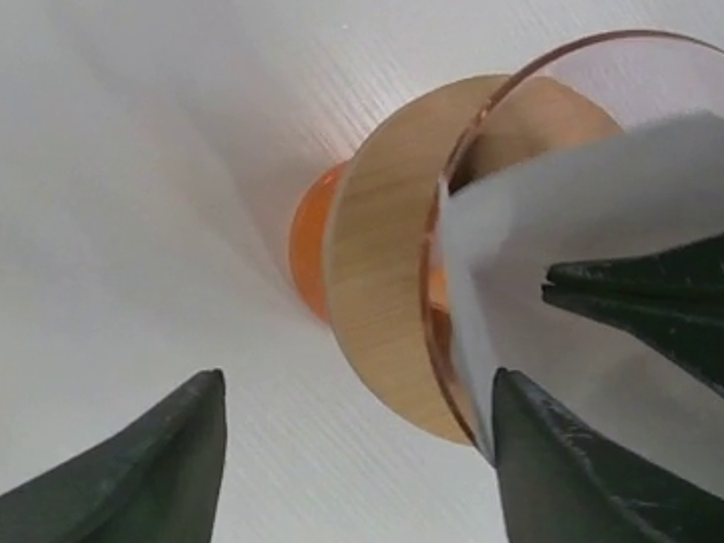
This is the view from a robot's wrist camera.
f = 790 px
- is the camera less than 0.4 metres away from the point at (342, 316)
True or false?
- True
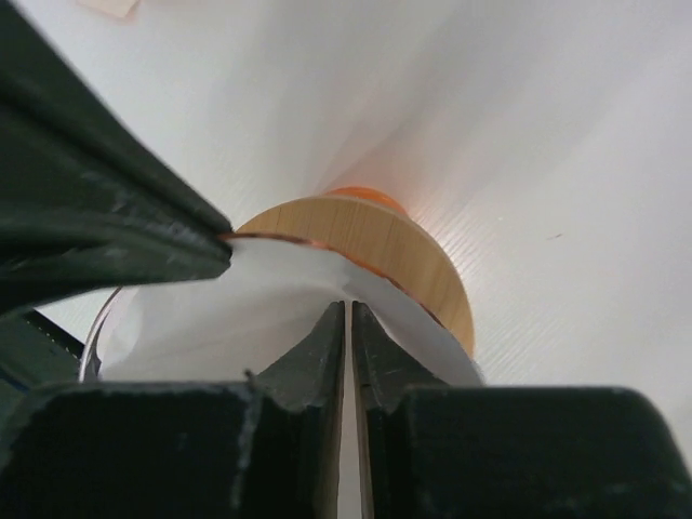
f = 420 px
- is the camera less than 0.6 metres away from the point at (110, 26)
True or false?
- True
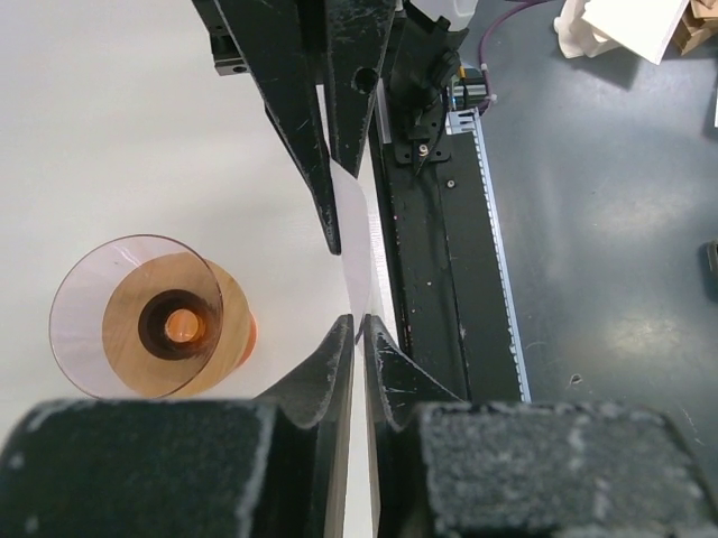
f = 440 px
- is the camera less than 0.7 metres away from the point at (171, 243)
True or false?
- True
